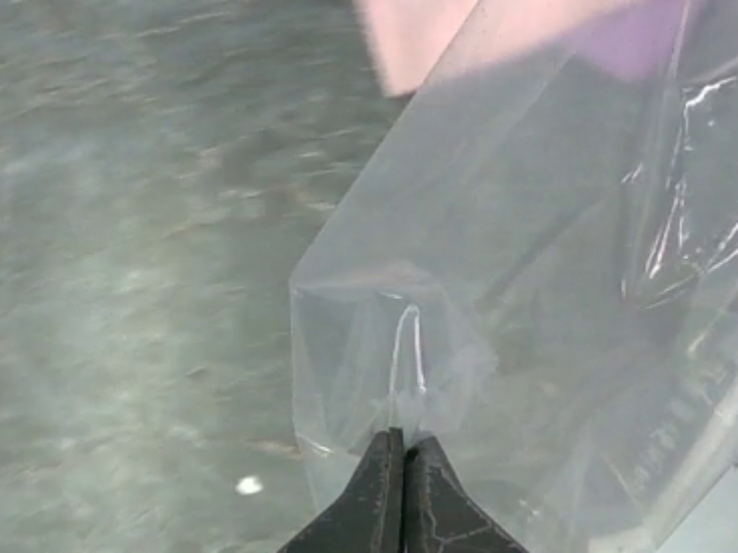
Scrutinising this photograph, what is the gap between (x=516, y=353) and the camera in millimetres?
250

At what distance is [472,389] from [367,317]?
4.1 cm

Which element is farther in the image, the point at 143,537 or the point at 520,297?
the point at 143,537

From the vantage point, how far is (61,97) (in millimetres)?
268

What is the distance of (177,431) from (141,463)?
1.8 centimetres

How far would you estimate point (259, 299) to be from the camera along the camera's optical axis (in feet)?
0.882

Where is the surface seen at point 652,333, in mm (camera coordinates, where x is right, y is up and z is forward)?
(93, -19, 251)

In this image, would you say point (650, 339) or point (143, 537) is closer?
point (650, 339)

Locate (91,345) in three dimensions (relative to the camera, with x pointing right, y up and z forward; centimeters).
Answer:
(-9.5, -2.4, 27.3)

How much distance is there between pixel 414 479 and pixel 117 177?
0.189 meters

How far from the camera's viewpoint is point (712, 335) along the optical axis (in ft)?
0.816

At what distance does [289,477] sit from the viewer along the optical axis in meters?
0.273

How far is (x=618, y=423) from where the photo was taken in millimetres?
245

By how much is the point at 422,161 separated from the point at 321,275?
1.98 inches

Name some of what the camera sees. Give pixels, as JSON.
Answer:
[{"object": "clear zip-top bag", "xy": [676, 271]}]

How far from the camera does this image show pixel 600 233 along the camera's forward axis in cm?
25.5

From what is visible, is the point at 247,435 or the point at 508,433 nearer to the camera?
the point at 508,433

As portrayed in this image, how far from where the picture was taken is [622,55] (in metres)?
0.249
